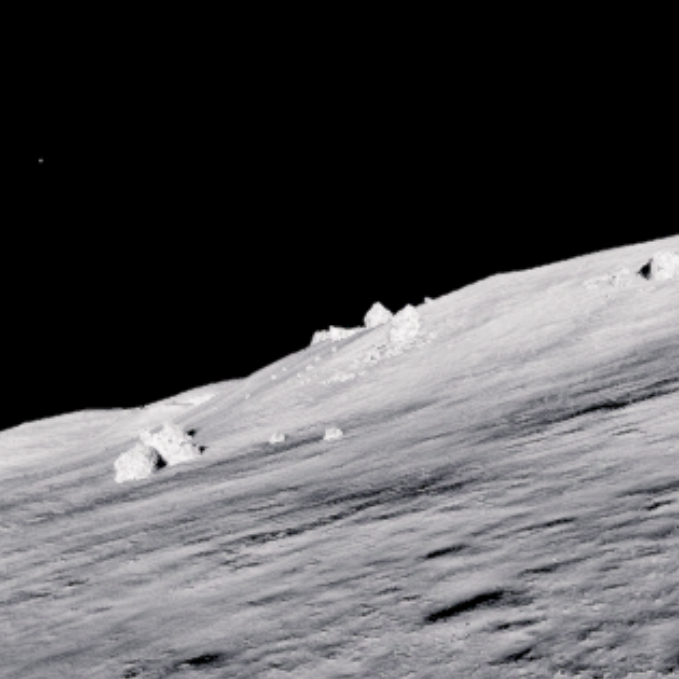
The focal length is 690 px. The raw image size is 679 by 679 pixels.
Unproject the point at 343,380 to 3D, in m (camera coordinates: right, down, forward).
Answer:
(0.55, 3.97, 60.88)

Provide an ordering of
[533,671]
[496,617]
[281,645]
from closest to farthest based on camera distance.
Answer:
[533,671] → [496,617] → [281,645]

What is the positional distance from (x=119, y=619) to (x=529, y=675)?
11.0m

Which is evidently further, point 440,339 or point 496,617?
point 440,339

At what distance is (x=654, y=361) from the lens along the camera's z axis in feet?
105

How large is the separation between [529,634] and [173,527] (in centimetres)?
1965

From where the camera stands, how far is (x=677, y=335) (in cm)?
3794

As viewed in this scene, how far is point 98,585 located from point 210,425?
48631 millimetres

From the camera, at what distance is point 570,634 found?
8.16 m

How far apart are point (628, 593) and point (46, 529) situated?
33.6 metres

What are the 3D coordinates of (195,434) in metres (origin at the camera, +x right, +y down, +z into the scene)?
(-13.20, 9.28, 65.28)

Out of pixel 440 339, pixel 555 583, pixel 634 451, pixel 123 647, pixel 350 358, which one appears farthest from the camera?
pixel 350 358

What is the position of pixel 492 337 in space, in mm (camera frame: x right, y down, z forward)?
(12697, 125, 56517)

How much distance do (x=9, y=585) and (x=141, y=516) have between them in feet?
26.3

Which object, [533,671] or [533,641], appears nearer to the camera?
[533,671]

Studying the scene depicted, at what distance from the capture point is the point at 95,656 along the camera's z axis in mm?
13222

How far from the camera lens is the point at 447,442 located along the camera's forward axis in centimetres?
2665

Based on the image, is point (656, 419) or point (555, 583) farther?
point (656, 419)

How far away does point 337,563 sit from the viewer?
14639 mm

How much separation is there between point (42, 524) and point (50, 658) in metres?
26.4

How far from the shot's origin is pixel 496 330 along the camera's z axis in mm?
57852

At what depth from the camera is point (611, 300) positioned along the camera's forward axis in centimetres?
5476

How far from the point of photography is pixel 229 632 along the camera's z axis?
12252 millimetres
